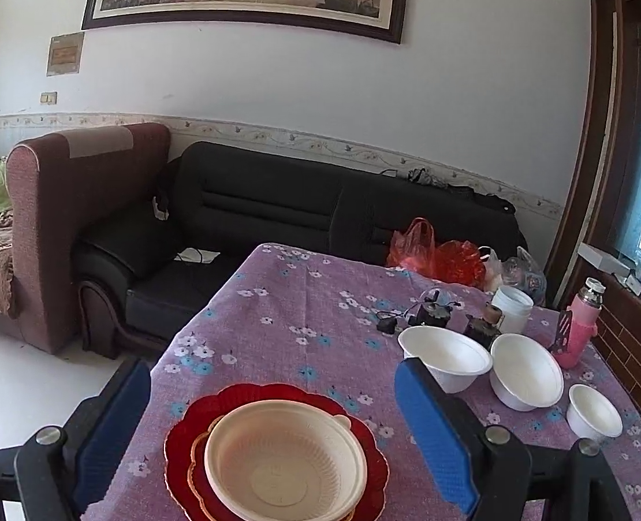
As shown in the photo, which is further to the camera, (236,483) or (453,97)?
(453,97)

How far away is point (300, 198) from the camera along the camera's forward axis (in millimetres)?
1654

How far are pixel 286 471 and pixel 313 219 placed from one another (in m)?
1.40

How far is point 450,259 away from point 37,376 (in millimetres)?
1805

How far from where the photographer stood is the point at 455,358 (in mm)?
538

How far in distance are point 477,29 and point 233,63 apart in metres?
1.38

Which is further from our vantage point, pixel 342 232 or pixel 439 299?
pixel 342 232

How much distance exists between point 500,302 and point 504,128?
1531 millimetres

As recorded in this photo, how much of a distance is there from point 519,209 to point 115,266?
6.865 ft

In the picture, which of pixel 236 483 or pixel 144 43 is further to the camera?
pixel 144 43

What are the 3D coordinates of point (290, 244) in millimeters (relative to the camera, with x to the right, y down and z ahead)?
(-134, -72, 1609)

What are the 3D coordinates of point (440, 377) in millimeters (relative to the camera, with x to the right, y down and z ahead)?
(165, 155, 441)

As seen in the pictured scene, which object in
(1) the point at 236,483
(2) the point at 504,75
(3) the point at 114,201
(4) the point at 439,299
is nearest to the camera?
(1) the point at 236,483

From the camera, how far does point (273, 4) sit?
60.00 inches

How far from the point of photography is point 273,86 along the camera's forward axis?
1.71 metres

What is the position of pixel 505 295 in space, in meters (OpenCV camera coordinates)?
(0.354, 0.064, 0.607)

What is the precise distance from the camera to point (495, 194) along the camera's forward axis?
6.040 feet

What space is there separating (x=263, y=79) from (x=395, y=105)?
2.340ft

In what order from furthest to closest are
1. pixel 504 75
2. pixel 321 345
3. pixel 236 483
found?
pixel 504 75
pixel 321 345
pixel 236 483

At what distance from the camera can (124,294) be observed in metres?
1.22

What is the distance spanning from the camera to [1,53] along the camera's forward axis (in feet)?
5.04

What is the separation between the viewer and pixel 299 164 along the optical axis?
1.71 metres

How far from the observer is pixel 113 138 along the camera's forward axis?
4.179 feet
